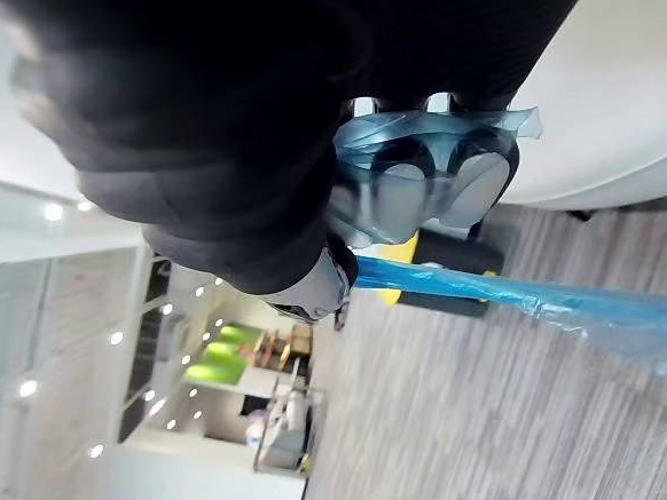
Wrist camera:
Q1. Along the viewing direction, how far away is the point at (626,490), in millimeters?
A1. 658 mm

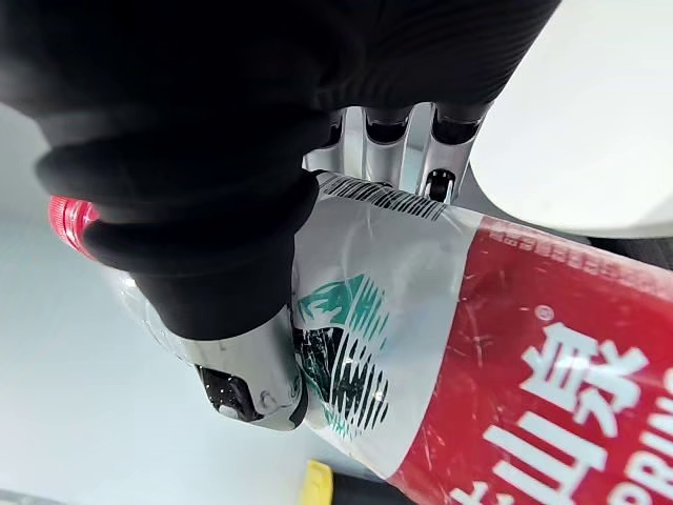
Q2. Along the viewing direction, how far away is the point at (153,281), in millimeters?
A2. 60 mm

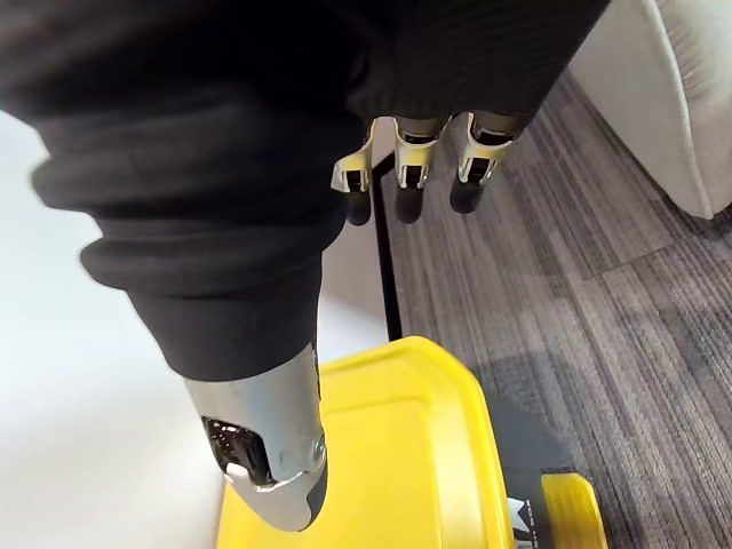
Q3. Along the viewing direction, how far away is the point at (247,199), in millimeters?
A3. 49 mm

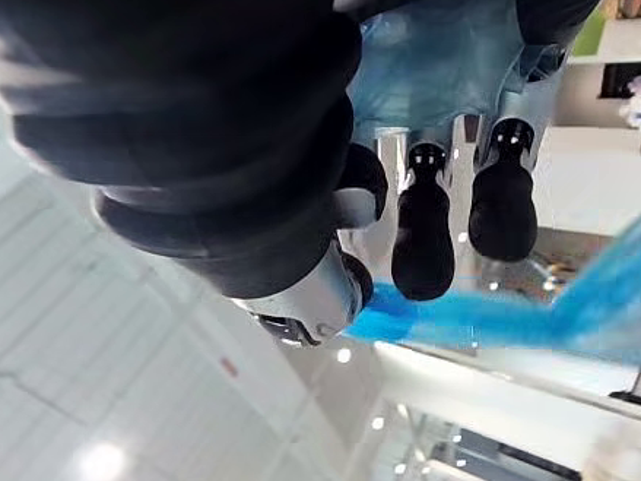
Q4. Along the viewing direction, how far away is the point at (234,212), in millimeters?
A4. 61 mm

